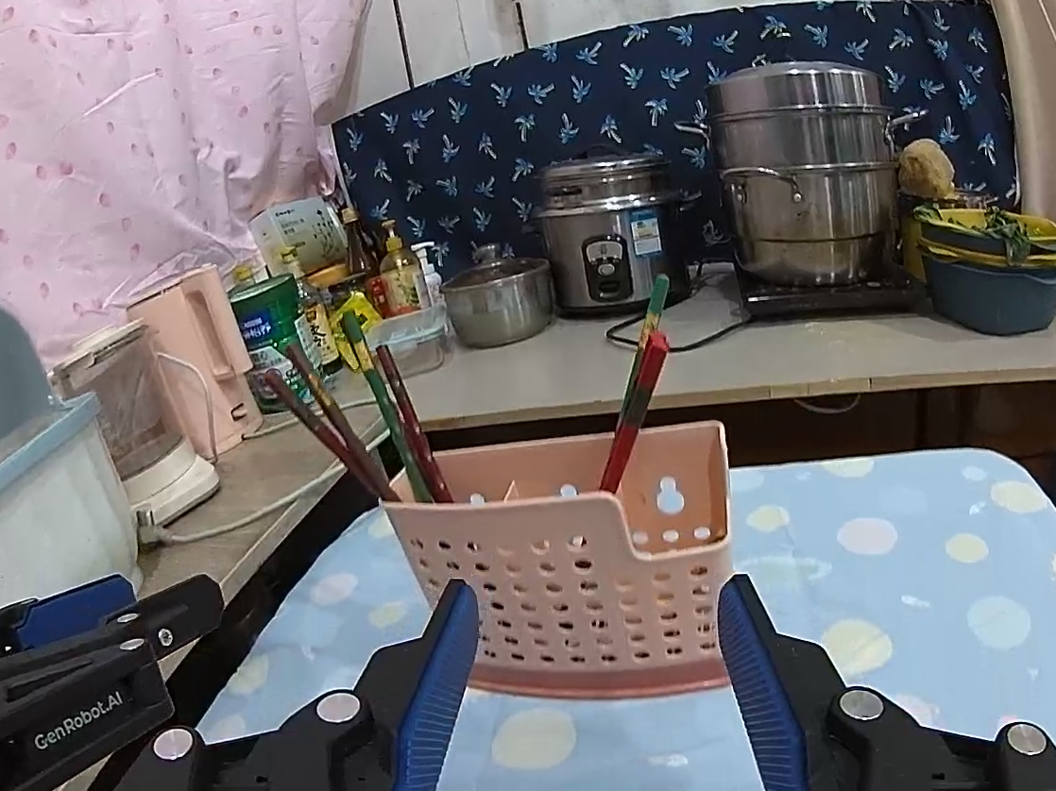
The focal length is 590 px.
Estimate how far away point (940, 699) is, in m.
0.27
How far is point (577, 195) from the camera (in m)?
0.86
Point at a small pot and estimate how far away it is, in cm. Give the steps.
Location: (497, 302)
Endpoints: (449, 315), (551, 290)
Apparent size = √((551 - 449)² + (315 - 290)²) = 105 px
Real size ≈ 17.3 cm
Distance from the camera = focal length × real size / apparent size = 590 × 17.3 / 105 = 97.2 cm
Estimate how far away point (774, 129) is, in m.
0.68
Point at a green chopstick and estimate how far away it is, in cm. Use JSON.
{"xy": [392, 422], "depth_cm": 33.9}
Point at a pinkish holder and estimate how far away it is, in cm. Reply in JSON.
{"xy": [596, 588], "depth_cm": 30.0}
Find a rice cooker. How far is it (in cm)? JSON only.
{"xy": [606, 213], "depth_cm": 85.7}
